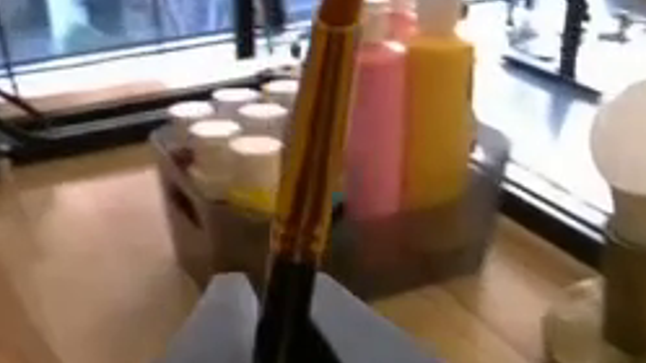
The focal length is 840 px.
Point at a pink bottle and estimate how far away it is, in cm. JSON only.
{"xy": [374, 164], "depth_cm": 48.9}
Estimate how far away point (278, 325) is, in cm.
9.1
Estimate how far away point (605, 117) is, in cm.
36.5
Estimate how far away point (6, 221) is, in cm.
61.9
